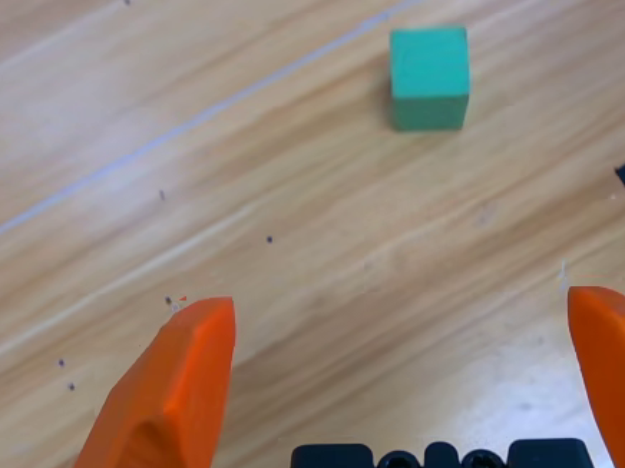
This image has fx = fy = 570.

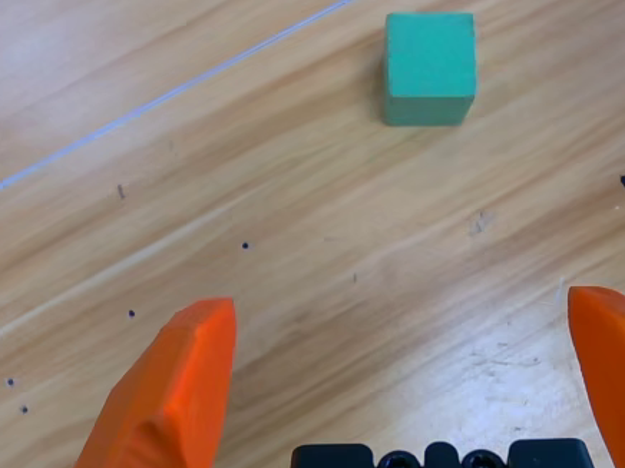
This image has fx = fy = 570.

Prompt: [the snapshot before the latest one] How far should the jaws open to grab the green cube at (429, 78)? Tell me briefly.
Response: It measures about 4.1 cm.

